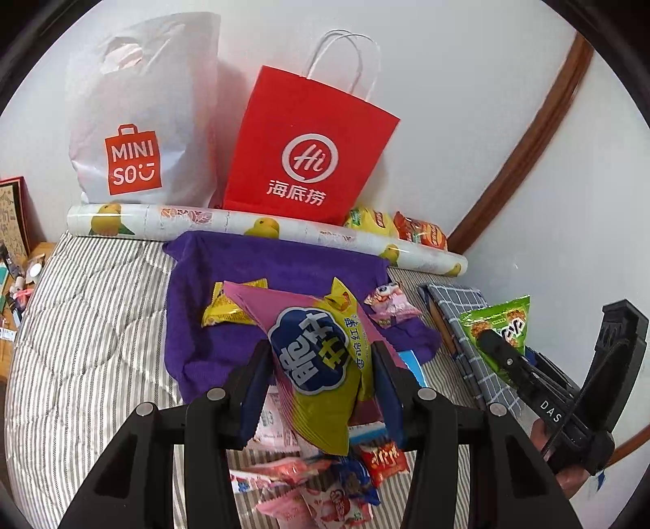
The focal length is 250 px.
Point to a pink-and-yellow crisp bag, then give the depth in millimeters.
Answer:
(313, 366), 99 millimeters

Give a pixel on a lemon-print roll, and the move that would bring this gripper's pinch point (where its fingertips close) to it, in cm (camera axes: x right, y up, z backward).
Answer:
[195, 221], offset (-17.4, 11.9, -18.2)

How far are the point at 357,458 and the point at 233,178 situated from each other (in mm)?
403

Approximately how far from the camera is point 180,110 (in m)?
0.213

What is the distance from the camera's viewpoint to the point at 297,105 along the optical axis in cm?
27.5

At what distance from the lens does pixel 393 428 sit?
0.072 meters

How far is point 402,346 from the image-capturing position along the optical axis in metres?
0.347

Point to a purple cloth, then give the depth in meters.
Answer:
(252,264), 0.361 meters

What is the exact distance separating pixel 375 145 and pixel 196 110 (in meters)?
0.270

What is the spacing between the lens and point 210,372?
205 millimetres

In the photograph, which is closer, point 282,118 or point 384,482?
point 384,482

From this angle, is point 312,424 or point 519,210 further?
point 519,210

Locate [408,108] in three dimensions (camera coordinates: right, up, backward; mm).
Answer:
(179, 355, -396)

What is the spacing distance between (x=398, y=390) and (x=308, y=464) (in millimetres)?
171

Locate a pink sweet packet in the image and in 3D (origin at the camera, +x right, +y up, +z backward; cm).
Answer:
[387,305], at (10.0, -3.4, -36.1)

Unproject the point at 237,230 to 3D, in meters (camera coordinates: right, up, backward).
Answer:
(-0.120, 0.075, -0.344)

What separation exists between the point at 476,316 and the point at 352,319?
0.493 feet

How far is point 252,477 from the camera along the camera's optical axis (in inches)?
6.53

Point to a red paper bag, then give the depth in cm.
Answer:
[304, 150], 33.3 cm

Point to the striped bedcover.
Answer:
(89, 326)

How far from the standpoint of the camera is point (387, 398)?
8.3 cm

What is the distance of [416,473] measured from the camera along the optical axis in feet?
0.152

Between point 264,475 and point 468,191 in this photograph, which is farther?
point 468,191
